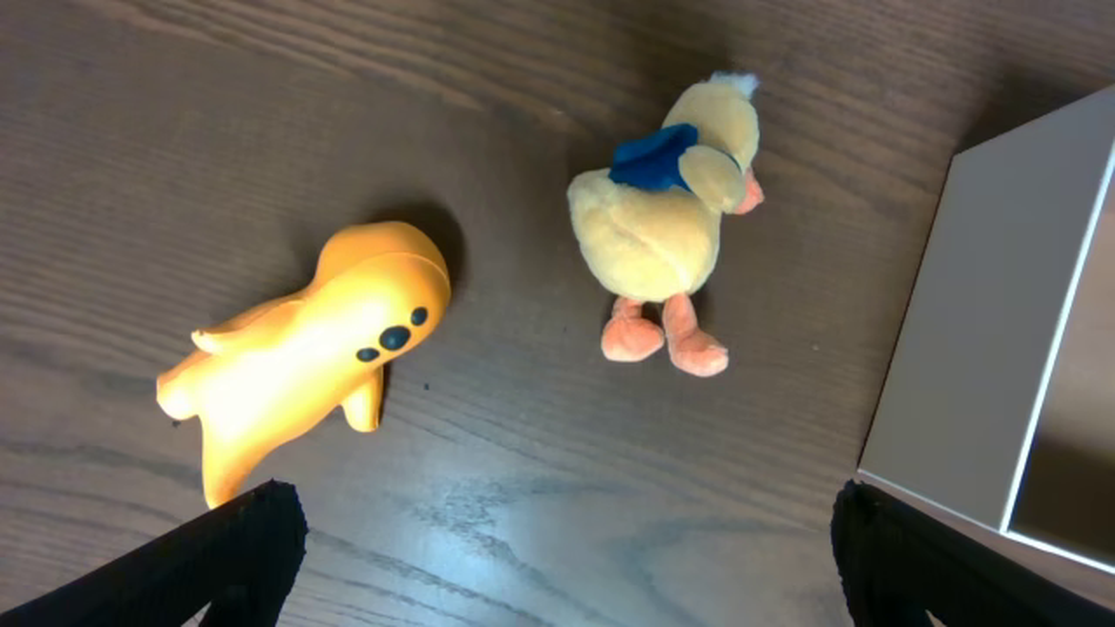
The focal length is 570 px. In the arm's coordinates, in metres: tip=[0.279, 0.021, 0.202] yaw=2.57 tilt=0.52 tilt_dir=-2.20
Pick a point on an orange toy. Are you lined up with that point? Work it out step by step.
Orange toy: at (288, 363)
Going straight down, the gripper lands at: (546, 400)
Offset right in the picture ~ -0.112 m
Offset up in the picture ~ 0.019 m
Picture right, in the arm's axes = (cos(yaw), sin(yaw)) = (cos(2.57), sin(2.57)) = (-0.841, 0.541)
Picture up, in the arm's axes = (-sin(yaw), cos(yaw)) = (-0.541, -0.841)
Move = offset right * picture right + offset up * picture up = -0.112 * (-0.841, 0.541) + 0.019 * (-0.541, -0.841) = (0.084, -0.077) m
Goal = tip + move = (0.279, 0.021) + (0.084, -0.077) = (0.363, -0.056) m
Length of the move = sqrt(0.084**2 + (-0.077)**2) = 0.114 m
Lined up (within 0.02 m)? 0.114 >= 0.02, so no
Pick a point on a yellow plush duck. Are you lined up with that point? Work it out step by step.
Yellow plush duck: at (648, 206)
Going straight down, the gripper lands at: (546, 400)
Offset right in the picture ~ 0.044 m
Offset up in the picture ~ 0.091 m
Picture right, in the arm's axes = (cos(yaw), sin(yaw)) = (cos(2.57), sin(2.57)) = (-0.841, 0.541)
Picture up, in the arm's axes = (-sin(yaw), cos(yaw)) = (-0.541, -0.841)
Move = offset right * picture right + offset up * picture up = 0.044 * (-0.841, 0.541) + 0.091 * (-0.541, -0.841) = (-0.086, -0.053) m
Goal = tip + move = (0.279, 0.021) + (-0.086, -0.053) = (0.193, -0.032) m
Length of the move = sqrt((-0.086)**2 + (-0.053)**2) = 0.101 m
Lined up (within 0.02 m)? 0.101 >= 0.02, so no
